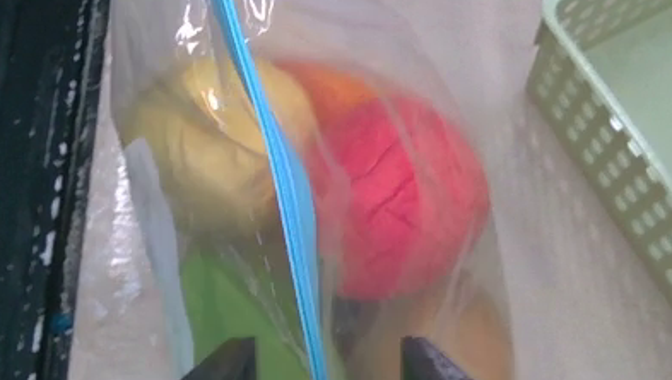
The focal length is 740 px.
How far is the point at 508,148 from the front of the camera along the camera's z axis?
421 millimetres

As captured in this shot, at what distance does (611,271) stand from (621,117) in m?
0.10

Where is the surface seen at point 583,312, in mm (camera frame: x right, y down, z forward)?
(130, 64, 392)

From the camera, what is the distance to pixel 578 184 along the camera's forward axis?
0.41 meters

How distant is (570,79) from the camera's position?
373mm

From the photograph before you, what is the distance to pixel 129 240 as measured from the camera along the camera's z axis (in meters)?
0.41

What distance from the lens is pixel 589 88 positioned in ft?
1.17

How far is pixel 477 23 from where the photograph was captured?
44.6cm

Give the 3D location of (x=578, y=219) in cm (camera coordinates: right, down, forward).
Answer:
(13.3, 1.6, 40.8)

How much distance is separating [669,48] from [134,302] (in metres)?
0.34

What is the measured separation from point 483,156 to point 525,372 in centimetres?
11.8

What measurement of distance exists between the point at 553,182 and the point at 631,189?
5.4cm

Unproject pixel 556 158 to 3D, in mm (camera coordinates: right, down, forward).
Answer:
(125, -18, 419)

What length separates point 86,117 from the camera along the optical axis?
42.7cm

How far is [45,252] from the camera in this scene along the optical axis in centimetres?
40.1

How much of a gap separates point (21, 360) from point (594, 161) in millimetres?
316

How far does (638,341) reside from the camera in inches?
15.25
